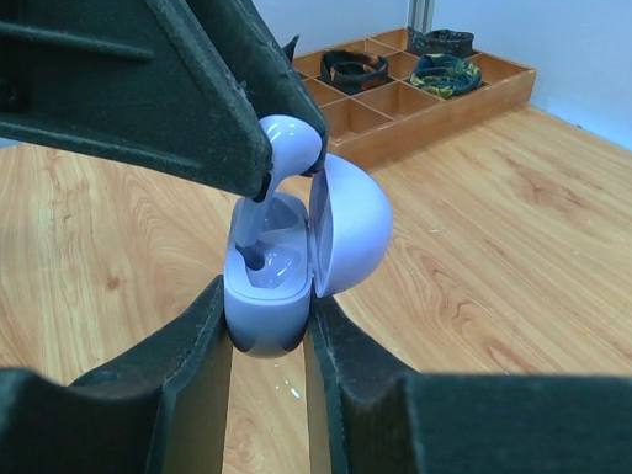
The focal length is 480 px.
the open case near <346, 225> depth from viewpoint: 10.2 cm
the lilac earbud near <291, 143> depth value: 10.0 cm
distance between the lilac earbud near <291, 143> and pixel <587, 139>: 61.8 cm
